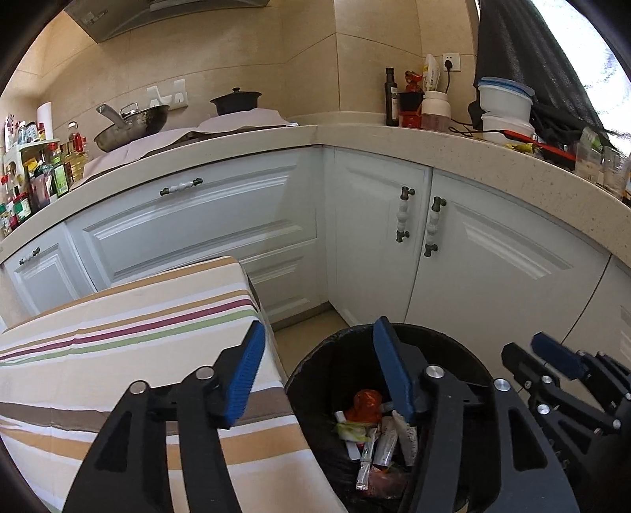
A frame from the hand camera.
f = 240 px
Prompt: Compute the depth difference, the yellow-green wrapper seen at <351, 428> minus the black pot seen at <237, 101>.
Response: -36.0 cm

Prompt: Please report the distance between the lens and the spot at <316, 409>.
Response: 30.8 cm

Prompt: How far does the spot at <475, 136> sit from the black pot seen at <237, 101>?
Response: 81.9 cm

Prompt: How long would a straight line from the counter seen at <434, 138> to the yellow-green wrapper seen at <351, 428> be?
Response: 48.7 cm

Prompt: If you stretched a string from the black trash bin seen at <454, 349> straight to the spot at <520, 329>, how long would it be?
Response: 14.7 cm

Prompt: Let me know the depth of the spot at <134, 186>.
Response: 46.3 cm

